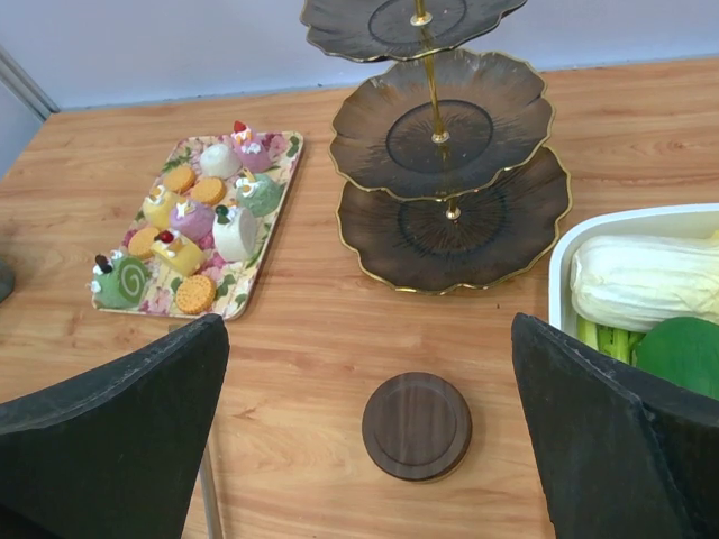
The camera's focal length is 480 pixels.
Looking through the camera, the spot at pixel (292, 67) is about seventy-six centimetres away.
Comparing the spot at pixel (558, 58) and the spot at pixel (558, 489), the smaller distance from the camera belongs to the spot at pixel (558, 489).
Along the optical axis, the spot at pixel (460, 519) is offset behind the spot at pixel (15, 437) by thirty-two centimetres.
Relative to the camera, the spot at pixel (123, 398) sits at a depth of nine centimetres.
The distance from the camera to the spot at pixel (575, 472) comes out to ten centimetres.
